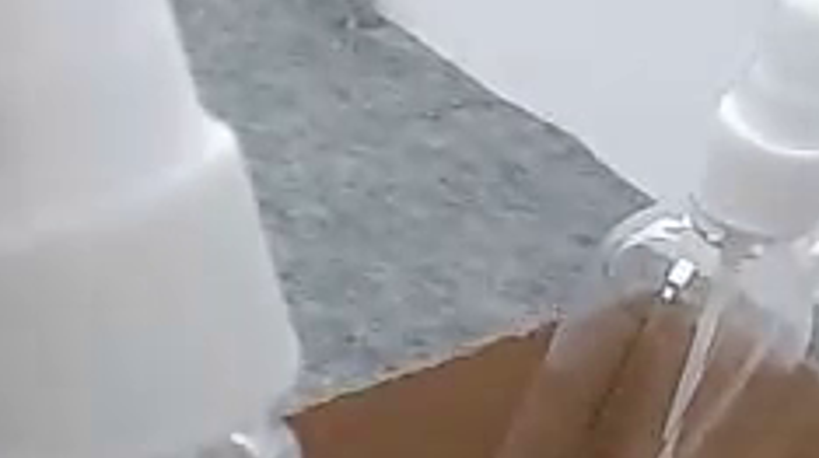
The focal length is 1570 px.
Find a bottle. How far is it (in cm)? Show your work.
Position in the image: (691, 312)
Opposite edges: (589, 276), (776, 372)
Span in pixels = sqrt((776 - 589)**2 + (372 - 276)**2) = 210 px
Actual span ~ 3.9 cm
Distance from the camera = focal length * actual span / span in pixels = 1570 * 3.9 / 210 = 29.2 cm
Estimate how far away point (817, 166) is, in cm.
26.5
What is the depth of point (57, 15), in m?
0.083
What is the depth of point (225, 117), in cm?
50.3
